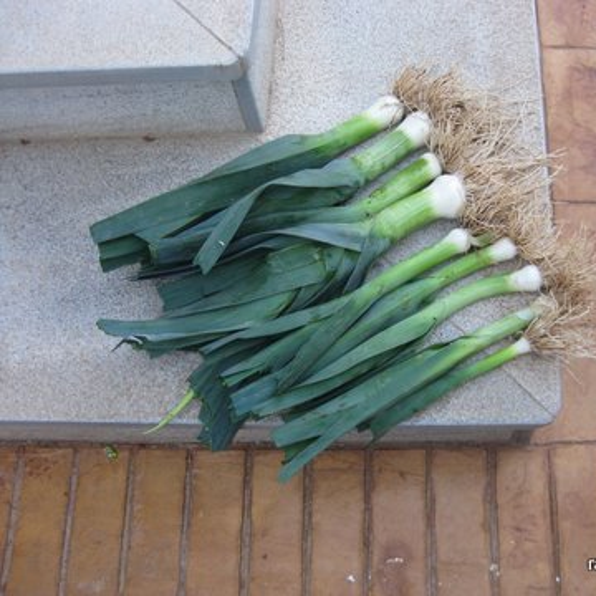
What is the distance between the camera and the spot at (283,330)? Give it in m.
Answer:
1.404m
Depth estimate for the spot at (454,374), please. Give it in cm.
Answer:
147.9cm
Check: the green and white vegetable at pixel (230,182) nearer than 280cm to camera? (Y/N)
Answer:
Y
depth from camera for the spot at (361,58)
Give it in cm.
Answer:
164.0cm
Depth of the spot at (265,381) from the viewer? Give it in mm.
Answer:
1402mm
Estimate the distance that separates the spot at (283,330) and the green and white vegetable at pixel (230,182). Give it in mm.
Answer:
194mm
